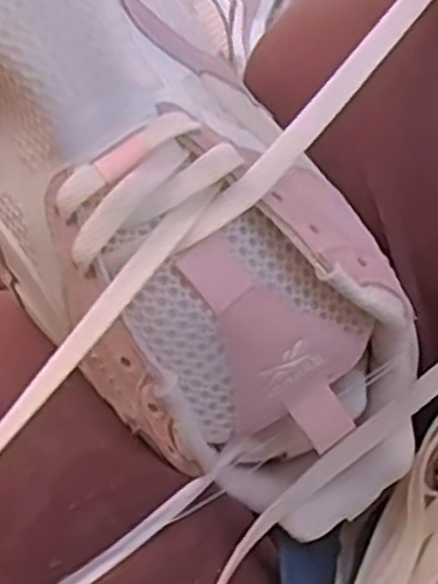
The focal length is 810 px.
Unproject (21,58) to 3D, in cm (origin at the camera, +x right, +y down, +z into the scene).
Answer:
(-5.3, -6.3, 22.5)

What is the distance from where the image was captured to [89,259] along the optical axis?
232 millimetres

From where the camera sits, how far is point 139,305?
237 mm

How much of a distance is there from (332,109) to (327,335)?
0.070 metres

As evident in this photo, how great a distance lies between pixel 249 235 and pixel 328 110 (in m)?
0.046

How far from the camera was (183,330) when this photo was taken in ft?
0.792

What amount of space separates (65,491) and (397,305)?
120mm

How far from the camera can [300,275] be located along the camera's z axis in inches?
9.87

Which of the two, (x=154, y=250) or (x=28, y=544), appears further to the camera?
(x=28, y=544)

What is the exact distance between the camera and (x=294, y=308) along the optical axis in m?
0.250

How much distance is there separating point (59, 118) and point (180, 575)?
0.147 meters

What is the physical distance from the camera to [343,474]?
0.916 feet

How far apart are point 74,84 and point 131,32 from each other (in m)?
0.030

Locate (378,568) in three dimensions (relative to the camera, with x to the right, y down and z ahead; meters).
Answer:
(0.058, 0.101, 0.292)

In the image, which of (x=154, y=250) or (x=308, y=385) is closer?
(x=154, y=250)

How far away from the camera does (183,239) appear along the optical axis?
23.4 cm

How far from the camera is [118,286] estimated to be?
0.227 m

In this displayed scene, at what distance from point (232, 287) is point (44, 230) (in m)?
0.058

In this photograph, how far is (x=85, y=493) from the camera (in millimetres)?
258

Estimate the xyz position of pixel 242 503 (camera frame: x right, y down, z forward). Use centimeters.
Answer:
(0.8, 7.5, 28.5)
